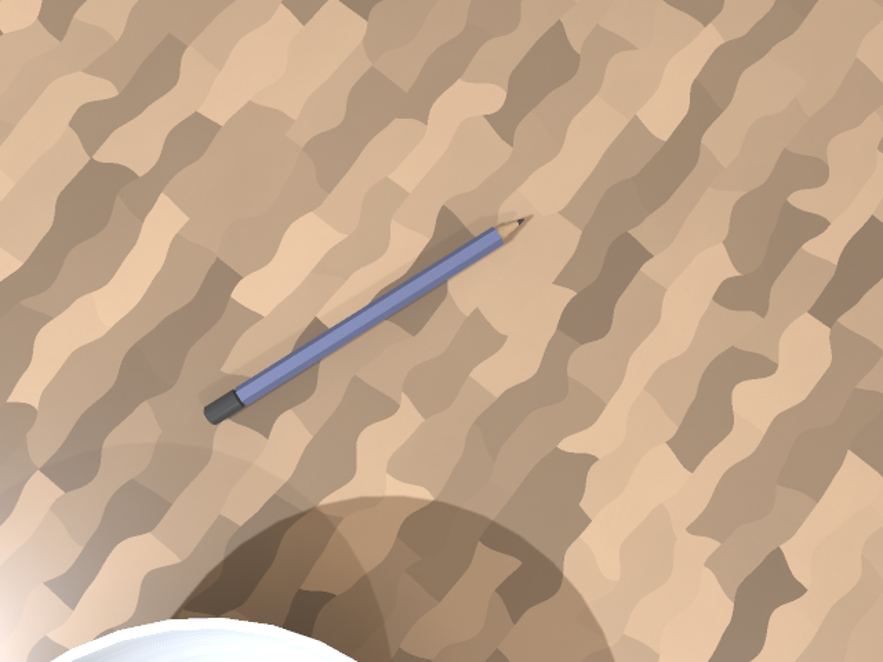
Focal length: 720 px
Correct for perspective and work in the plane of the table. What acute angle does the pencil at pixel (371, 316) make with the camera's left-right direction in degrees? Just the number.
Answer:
33
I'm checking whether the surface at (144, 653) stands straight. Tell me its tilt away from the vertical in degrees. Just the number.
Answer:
32
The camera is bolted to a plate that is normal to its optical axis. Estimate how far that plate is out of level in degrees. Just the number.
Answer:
5
